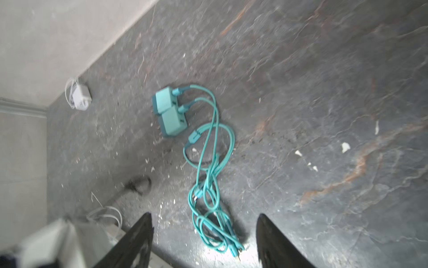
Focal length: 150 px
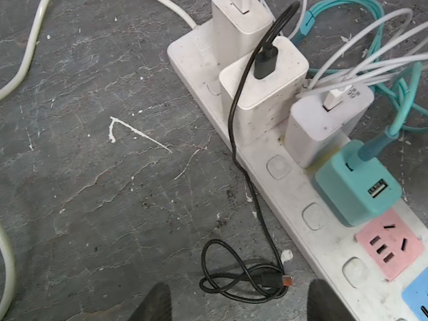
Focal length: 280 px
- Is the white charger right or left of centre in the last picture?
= right
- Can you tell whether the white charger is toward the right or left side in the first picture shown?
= left
